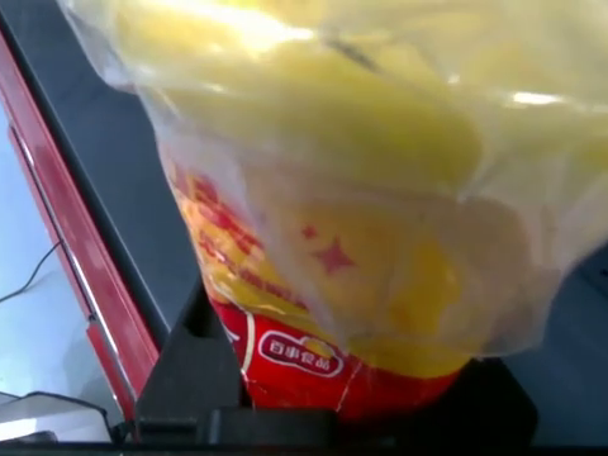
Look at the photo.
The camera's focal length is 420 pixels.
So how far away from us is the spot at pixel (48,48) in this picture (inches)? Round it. Roughly 15 in.
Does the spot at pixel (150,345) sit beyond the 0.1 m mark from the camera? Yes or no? Yes.
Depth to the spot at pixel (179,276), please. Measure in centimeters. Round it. Roughly 25 cm.
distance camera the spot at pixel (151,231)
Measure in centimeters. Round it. Roughly 27 cm.
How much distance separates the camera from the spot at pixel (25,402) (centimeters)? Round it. Roughly 92 cm.
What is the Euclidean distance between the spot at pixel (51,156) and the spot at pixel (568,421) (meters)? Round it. Roughly 0.38 m.
